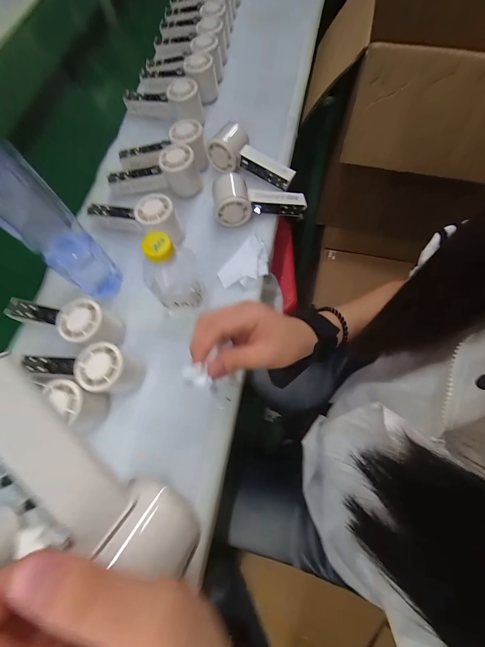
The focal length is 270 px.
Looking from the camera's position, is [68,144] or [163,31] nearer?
[163,31]

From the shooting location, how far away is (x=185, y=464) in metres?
0.325

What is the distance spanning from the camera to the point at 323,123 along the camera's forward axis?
65.0 centimetres

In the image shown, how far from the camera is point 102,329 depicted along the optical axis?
33.6 centimetres

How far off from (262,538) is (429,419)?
354 mm

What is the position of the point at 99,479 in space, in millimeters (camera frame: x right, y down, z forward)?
(-73, 79, 138)

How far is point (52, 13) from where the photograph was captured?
0.957 metres

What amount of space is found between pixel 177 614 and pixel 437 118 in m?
0.846

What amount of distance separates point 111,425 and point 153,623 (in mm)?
257

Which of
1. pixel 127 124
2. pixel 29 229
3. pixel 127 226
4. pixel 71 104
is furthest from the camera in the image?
pixel 71 104

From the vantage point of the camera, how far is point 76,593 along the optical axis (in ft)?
0.326

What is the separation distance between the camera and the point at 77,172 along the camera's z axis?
156.2 cm

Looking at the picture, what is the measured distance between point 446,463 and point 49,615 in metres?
0.207

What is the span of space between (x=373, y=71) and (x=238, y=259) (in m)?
0.397

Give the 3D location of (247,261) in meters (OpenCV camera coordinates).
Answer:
(0.008, -0.097, 0.427)

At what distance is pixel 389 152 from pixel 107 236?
67.5cm

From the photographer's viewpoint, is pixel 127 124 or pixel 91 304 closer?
pixel 91 304

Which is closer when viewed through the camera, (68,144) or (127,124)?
(127,124)

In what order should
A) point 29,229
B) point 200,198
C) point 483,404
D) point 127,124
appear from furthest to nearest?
point 127,124 > point 200,198 > point 29,229 > point 483,404

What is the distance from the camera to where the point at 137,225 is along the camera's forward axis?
1.342 ft

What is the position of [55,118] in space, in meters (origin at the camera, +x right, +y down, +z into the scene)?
(-0.927, -1.011, 1.347)

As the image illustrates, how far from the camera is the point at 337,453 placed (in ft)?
0.942

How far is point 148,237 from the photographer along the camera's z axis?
27.2 centimetres
